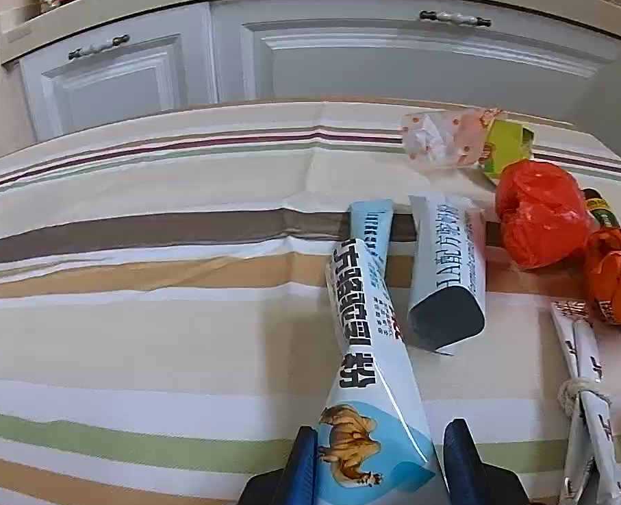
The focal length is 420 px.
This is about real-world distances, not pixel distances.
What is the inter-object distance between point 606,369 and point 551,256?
5.3 cm

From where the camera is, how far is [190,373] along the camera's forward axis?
150mm

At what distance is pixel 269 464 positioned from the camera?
11.8 centimetres

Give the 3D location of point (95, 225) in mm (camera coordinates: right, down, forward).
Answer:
(-139, -23, 247)

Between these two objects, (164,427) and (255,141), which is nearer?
(164,427)

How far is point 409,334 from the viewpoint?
15.9 cm

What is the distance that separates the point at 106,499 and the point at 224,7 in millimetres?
691

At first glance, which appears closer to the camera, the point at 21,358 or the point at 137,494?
the point at 137,494

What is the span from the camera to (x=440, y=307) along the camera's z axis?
0.14 meters

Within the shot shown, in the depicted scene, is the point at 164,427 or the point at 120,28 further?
the point at 120,28

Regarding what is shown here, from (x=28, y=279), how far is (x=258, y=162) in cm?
17.2

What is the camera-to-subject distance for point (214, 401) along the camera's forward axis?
0.14 m

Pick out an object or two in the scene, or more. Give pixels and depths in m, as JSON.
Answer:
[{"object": "white powder sachet", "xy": [368, 393], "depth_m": 0.105}]

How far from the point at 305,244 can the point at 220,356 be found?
0.08m

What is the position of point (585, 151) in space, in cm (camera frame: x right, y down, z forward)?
(25.0, -10.8, 32.9)

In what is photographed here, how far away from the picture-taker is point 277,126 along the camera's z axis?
1.172 ft

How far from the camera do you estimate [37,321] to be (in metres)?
0.18

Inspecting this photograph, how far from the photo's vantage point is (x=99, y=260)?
21.5 cm
